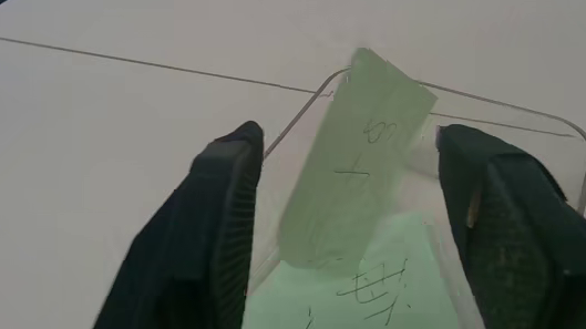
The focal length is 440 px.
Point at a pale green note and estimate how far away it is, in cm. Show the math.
Location: (360, 156)
Edge pixels: (307, 267), (398, 68)
Size in pixels = √((398 - 307)² + (267 - 68)²) = 219 px
Physical size ≈ 8.4 cm
Depth = focal length · physical size / size in pixels = 440 · 8.4 / 219 = 16.9 cm
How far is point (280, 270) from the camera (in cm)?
18.3
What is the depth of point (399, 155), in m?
0.180
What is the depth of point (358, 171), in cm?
16.9
